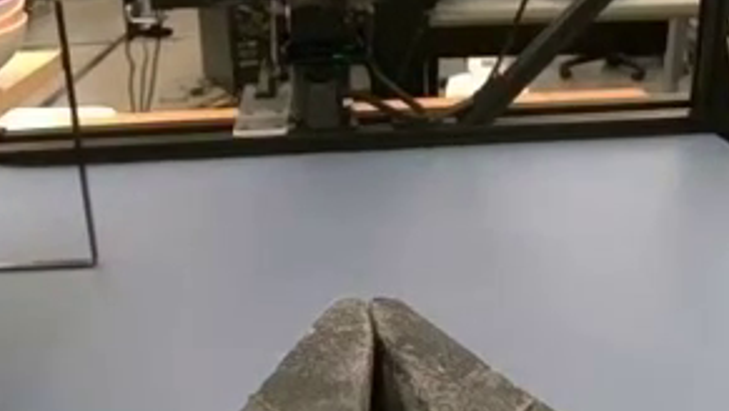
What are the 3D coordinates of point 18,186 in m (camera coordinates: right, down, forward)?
(-0.296, -0.016, 0.672)

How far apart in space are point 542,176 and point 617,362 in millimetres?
281

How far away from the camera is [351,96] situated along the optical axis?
2.460 feet

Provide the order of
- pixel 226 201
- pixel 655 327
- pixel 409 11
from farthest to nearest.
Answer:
pixel 409 11, pixel 226 201, pixel 655 327

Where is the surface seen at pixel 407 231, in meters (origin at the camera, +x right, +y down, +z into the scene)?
(0.028, 0.018, 0.564)

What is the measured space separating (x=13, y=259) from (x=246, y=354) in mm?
219

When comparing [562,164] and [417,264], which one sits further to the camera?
[562,164]

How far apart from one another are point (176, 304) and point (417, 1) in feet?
2.17

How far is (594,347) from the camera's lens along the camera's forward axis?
1.362 feet

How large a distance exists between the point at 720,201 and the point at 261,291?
0.34 metres

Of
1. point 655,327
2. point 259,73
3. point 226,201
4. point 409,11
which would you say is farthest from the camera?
point 409,11

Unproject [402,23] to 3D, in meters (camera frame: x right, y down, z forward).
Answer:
(0.045, -0.225, 1.014)

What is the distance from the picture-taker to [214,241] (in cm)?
55.7

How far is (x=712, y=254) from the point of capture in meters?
0.52

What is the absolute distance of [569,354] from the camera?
411 millimetres

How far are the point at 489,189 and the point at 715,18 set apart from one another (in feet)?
0.91

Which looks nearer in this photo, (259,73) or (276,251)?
(276,251)

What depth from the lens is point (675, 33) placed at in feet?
3.26

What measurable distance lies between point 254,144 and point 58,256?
0.23 metres

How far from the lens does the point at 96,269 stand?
518 mm

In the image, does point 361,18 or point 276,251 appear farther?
point 361,18

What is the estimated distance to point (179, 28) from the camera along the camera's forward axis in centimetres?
112.2

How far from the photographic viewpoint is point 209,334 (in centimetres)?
43.8
